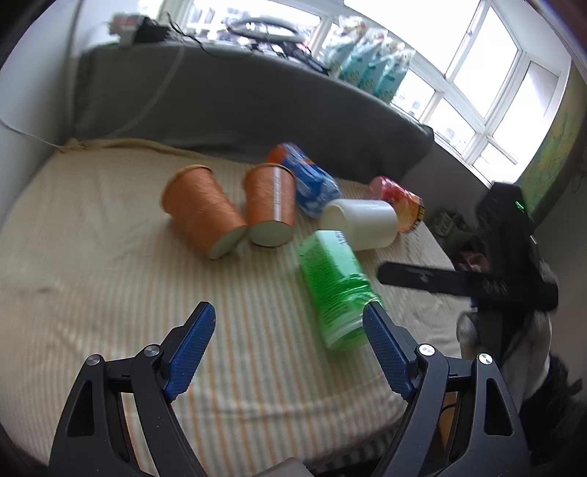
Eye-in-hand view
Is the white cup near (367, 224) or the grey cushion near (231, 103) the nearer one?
white cup
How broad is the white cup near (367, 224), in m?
0.067
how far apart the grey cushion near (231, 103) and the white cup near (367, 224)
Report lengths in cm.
30.7
